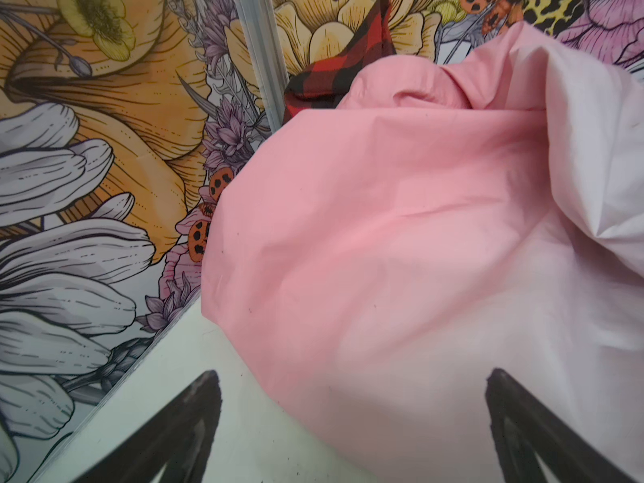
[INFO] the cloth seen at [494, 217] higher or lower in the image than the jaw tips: higher
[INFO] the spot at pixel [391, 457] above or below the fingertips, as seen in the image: below
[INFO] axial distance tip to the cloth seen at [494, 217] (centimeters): 15.8
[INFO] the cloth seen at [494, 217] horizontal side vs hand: right
